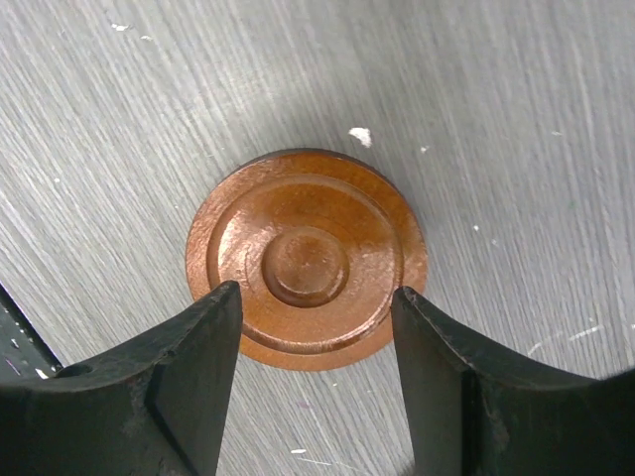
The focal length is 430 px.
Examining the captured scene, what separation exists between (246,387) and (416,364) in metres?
0.145

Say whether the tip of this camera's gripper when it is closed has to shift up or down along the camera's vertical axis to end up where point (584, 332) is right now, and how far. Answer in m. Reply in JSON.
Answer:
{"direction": "down", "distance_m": 0.029}

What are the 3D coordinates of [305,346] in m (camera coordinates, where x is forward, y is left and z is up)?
(0.207, 0.006, -0.053)

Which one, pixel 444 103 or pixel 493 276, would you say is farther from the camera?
pixel 493 276

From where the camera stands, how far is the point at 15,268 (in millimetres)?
210

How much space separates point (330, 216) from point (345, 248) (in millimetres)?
16

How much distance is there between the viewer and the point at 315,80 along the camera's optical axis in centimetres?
17.4

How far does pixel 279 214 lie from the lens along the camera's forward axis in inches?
7.29

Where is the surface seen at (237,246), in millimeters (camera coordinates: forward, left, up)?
(191, 35, -4)

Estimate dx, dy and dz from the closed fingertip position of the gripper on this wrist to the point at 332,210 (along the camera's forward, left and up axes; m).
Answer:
(0.034, -0.007, 0.031)

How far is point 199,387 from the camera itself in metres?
0.100

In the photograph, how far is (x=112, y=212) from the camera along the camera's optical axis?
19.8 cm

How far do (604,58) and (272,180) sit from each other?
0.465ft

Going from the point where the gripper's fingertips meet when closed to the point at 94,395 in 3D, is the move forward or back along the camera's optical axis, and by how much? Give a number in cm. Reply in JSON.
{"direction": "back", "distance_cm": 9.4}

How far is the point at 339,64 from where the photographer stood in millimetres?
172

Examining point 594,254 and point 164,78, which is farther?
point 594,254

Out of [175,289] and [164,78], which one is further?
[175,289]

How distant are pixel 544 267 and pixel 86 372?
19.6 cm

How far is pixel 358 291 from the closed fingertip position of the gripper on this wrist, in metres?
0.051

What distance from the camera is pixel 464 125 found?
17.9cm

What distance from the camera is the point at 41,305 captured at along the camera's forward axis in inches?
8.57

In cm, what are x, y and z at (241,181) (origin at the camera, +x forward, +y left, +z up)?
(18.3, 3.2, 2.4)

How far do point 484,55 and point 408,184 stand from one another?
59 millimetres

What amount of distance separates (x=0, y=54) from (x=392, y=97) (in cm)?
15.9

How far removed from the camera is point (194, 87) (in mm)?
177
